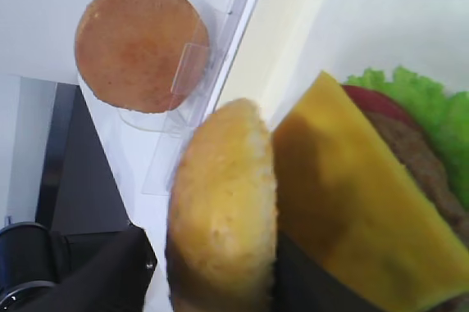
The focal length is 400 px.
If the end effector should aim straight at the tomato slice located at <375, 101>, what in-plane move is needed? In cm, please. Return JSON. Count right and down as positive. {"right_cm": 6.0, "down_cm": -3.7}
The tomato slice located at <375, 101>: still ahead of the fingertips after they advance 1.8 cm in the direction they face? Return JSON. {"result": true}
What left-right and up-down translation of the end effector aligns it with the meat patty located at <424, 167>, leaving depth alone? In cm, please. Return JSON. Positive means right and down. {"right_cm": 6.6, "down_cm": -2.3}
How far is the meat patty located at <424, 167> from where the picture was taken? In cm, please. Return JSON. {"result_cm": 12.2}
